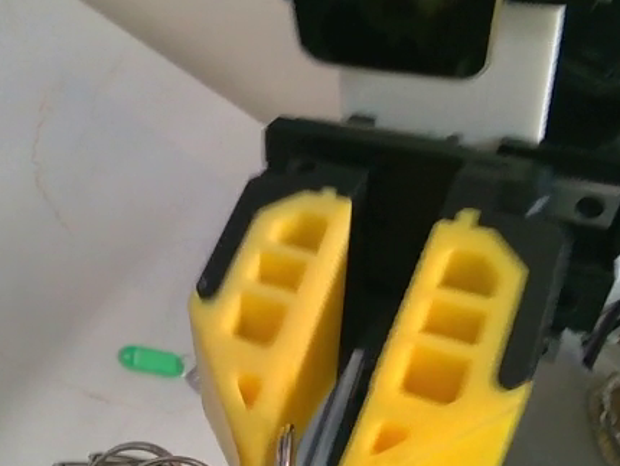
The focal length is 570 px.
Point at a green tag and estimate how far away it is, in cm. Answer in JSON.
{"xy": [147, 361], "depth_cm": 41.7}
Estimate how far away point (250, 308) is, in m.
0.121
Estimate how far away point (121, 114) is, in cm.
57.8
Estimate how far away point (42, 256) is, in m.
0.433
